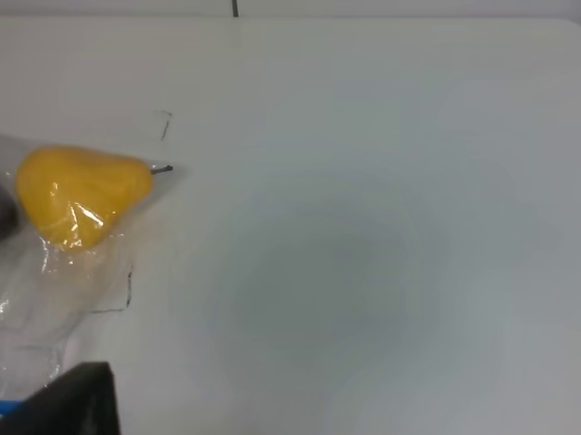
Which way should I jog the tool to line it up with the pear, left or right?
left
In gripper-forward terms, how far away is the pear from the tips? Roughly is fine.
approx. 37 centimetres
